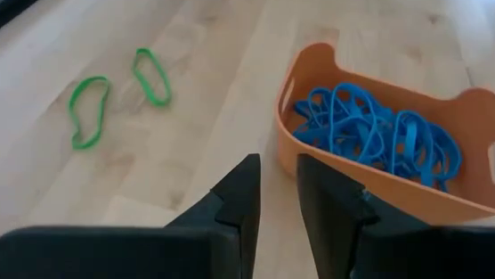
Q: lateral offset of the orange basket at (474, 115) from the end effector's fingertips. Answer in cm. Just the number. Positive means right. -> 15.7
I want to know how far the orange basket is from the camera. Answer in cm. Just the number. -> 21.5
